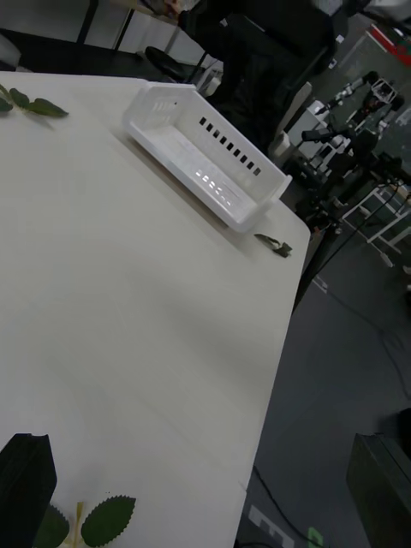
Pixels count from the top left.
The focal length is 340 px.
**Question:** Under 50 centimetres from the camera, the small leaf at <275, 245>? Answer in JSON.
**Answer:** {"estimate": false}

